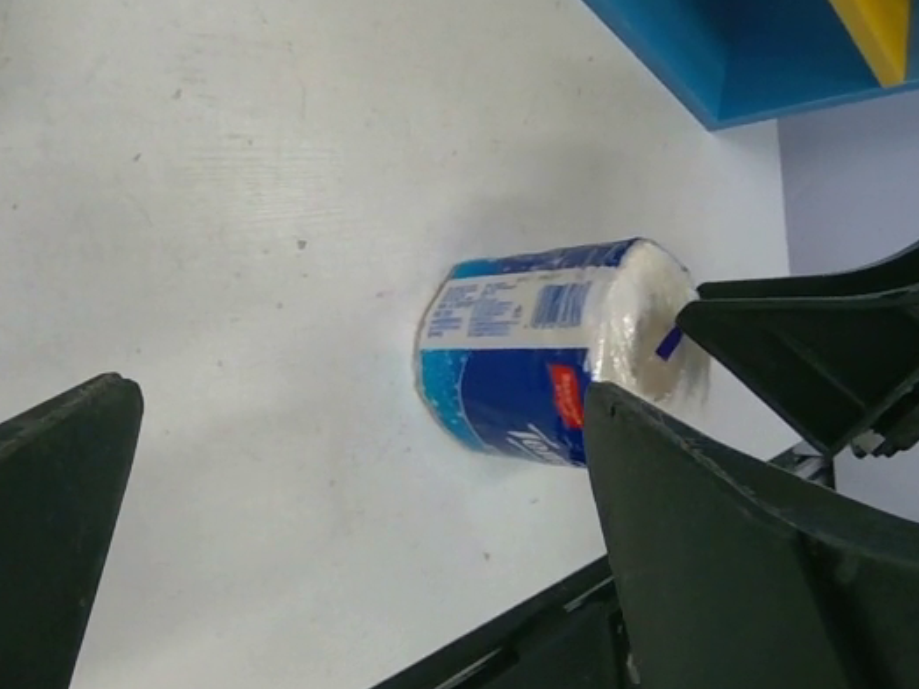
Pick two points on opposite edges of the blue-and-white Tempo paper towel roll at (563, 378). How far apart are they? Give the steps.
True size: about 10.2 cm
Edge pixels: (547, 250), (575, 464)
Size in pixels = sqrt((575 - 547)^2 + (464 - 250)^2) = 216 px
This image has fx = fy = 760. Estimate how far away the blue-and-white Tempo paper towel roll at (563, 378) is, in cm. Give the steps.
Depth = focal length * true size / size in pixels = 760 * 10.2 / 216 = 35.9 cm
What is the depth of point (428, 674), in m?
0.40
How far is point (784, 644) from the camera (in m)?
0.07
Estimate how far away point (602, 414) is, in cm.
13.5
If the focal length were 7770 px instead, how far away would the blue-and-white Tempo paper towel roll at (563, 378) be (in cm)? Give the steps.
Depth = focal length * true size / size in pixels = 7770 * 10.2 / 216 = 366.9 cm
